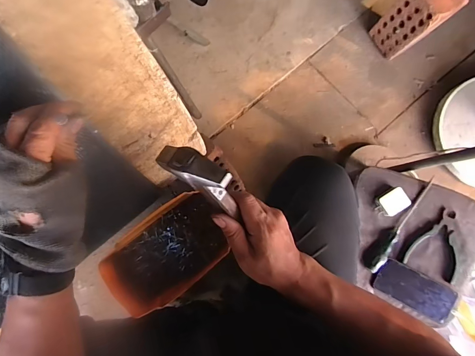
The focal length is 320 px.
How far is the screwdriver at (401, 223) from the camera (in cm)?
67.5
